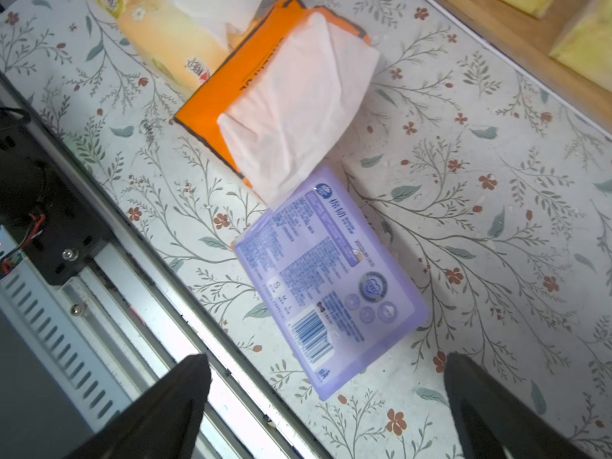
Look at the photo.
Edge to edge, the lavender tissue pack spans 3.8 inches.
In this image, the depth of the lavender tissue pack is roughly 7.5 inches.
